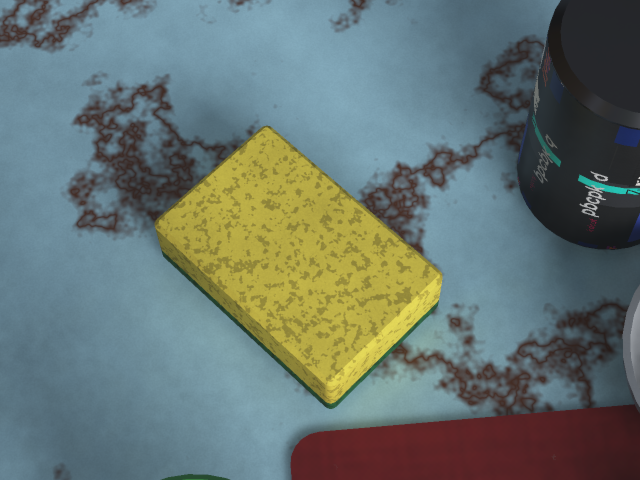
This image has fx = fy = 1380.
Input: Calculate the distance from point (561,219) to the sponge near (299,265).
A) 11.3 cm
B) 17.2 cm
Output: A
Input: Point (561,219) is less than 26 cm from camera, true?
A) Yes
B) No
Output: B
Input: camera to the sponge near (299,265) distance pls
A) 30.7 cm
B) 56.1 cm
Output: B
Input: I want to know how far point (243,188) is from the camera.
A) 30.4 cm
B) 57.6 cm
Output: B
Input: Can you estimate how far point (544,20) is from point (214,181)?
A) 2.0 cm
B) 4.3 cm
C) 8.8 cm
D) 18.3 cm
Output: D
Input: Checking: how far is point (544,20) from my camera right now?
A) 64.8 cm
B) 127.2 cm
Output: A
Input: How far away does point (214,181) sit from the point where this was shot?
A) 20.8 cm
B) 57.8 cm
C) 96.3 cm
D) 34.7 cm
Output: B
